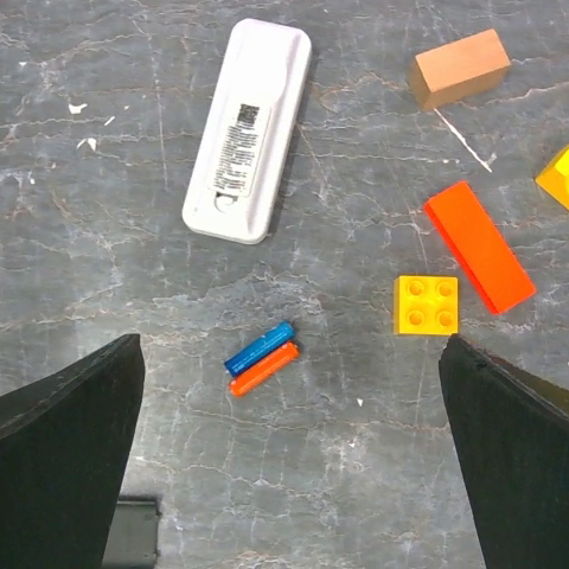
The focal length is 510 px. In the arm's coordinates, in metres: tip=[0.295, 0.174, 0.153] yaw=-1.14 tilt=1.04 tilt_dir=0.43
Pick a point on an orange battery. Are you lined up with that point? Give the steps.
Orange battery: pixel (283, 355)
Going straight down, the gripper lands at: (295, 354)
Gap right in the picture ≈ -0.007 m
Gap up in the picture ≈ 0.000 m
Picture right, in the arm's axes = (cos(yaw), sin(yaw)) = (cos(-1.14), sin(-1.14)) = (0.418, -0.909)
Picture up, in the arm's axes = (-sin(yaw), cos(yaw)) = (0.909, 0.418)
Move = gap right · picture right + gap up · picture up = -0.007 · (0.418, -0.909) + 0.000 · (0.909, 0.418) = (-0.003, 0.006) m
Target = tip + move = (0.295, 0.174) + (-0.003, 0.006) = (0.292, 0.180) m
Distance to move = √((-0.003)² + 0.006²) = 0.007 m
Lined up (within 0.02 m)? 0.007 < 0.02, so yes
